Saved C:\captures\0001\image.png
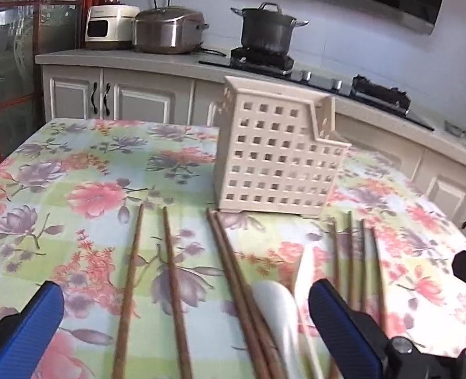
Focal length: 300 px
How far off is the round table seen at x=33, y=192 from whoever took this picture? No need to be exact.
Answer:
13 inches.
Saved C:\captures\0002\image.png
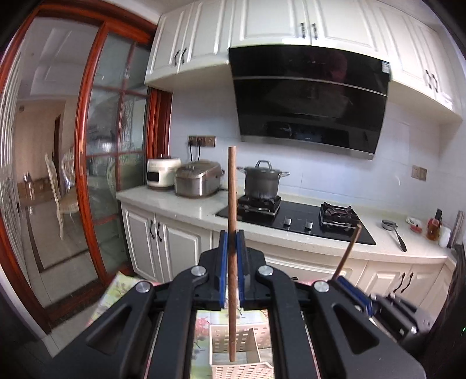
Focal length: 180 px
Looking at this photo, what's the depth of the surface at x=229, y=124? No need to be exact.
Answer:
51 inches.
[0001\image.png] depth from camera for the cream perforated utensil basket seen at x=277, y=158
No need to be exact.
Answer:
13 inches.
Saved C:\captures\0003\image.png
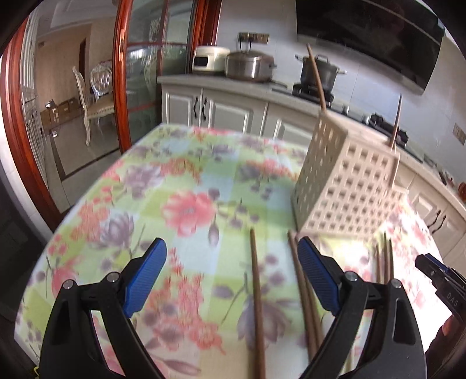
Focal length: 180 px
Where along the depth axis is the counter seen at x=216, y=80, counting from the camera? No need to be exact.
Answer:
32 inches.
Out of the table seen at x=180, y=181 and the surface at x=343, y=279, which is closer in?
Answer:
The surface at x=343, y=279.
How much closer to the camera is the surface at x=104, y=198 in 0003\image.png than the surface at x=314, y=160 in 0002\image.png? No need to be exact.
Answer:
35 inches.
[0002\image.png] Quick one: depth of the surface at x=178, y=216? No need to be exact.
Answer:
35 inches.
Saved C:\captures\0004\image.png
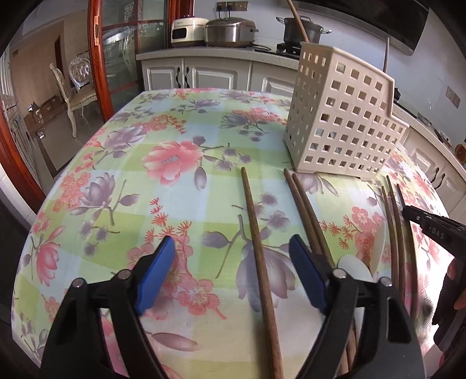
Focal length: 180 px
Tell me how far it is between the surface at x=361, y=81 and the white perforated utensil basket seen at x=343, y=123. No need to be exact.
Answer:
2 inches.
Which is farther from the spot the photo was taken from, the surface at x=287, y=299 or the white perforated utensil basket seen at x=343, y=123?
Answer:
The white perforated utensil basket seen at x=343, y=123.
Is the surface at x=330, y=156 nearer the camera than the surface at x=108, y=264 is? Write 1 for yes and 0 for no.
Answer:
0
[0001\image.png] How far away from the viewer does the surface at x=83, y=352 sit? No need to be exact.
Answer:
7 inches.
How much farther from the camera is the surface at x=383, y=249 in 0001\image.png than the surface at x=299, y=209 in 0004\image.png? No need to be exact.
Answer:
7 inches.
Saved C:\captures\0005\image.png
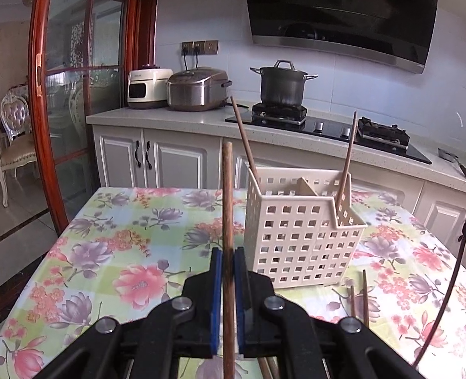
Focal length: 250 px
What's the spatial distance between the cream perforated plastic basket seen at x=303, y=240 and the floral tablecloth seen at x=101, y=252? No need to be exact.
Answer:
12 inches.
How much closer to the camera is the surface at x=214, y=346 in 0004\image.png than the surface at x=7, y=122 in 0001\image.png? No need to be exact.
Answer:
41 inches.
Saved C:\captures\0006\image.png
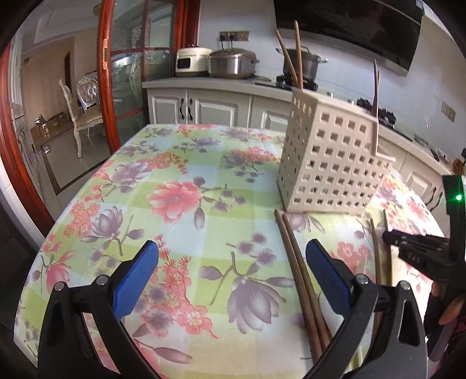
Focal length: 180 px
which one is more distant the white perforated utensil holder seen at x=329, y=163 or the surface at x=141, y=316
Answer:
The white perforated utensil holder seen at x=329, y=163.
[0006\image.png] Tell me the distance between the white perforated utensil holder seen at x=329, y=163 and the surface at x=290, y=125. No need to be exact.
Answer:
3 inches.
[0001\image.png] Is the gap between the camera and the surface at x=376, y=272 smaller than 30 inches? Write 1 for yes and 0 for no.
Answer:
1
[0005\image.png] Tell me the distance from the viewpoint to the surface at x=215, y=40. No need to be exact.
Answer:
51 inches.
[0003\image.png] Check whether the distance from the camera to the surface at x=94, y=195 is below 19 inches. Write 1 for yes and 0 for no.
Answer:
1
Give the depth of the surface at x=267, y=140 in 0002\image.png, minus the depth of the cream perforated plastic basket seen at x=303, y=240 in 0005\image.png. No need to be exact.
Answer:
36 inches.
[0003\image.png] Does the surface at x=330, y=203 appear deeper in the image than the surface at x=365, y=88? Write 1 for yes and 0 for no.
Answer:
0
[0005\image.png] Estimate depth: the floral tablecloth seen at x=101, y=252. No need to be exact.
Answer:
14 inches.
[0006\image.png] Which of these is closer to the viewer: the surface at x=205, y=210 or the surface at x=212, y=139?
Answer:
The surface at x=205, y=210.
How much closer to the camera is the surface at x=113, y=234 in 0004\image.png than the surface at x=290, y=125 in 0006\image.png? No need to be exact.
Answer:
3 inches.
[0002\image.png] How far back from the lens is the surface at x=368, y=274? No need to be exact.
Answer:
23 inches.
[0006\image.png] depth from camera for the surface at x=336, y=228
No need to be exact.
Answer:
8 inches.
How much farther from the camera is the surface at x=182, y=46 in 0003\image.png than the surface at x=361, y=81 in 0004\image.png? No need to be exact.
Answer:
39 inches.
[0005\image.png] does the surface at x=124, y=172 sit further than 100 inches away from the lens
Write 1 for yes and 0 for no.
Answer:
0
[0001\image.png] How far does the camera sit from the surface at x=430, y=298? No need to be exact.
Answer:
11 inches.
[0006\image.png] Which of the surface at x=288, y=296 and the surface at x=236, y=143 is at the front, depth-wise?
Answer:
The surface at x=288, y=296.
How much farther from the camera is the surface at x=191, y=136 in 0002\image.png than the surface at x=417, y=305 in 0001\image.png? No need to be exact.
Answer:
46 inches.
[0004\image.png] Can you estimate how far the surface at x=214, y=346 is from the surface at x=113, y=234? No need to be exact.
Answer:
5 inches.
